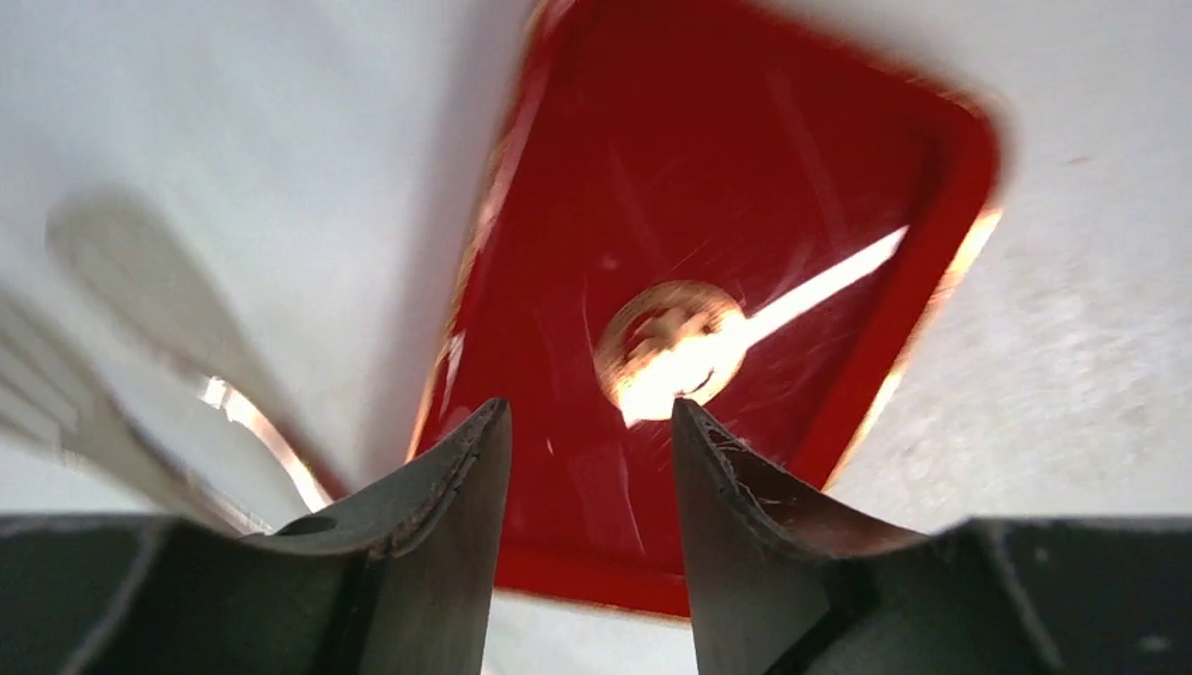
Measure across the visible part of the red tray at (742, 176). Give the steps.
Actual size: about 18.0 cm
Edge pixels: (470, 249), (893, 373)
Size in the image = sqrt((893 - 470)^2 + (373 - 249)^2) = 441 px
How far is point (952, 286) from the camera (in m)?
0.242
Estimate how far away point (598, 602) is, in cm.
29.0
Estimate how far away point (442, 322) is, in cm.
22.3
